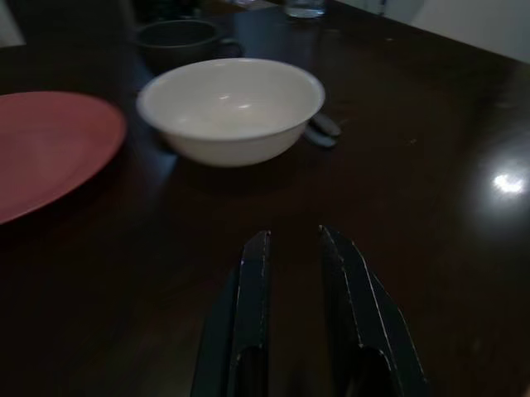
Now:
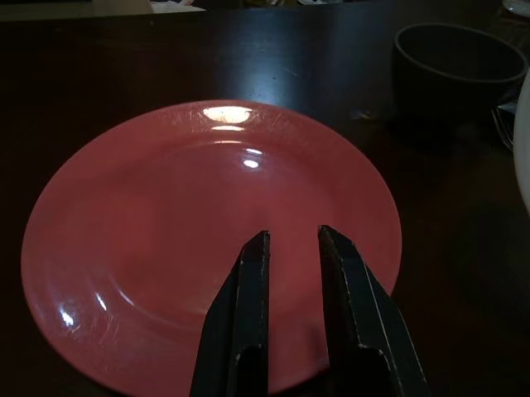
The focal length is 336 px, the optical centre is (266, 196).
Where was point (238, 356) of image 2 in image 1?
on the gripper
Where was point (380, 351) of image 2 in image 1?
on the gripper
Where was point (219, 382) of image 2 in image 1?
on the gripper
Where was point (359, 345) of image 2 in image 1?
on the gripper
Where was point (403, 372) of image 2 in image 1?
on the gripper
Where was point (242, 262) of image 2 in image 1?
on the gripper
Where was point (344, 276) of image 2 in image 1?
on the gripper
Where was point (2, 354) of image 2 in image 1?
out of view
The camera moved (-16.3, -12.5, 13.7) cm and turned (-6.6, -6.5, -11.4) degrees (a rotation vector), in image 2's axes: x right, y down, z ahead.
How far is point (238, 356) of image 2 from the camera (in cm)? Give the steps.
Same point in image 1: it moves with the camera, so can't triangulate
Estimated depth ≈ 6.3 cm
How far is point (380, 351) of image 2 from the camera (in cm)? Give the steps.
Same point in image 1: it moves with the camera, so can't triangulate
Estimated depth ≈ 6.4 cm
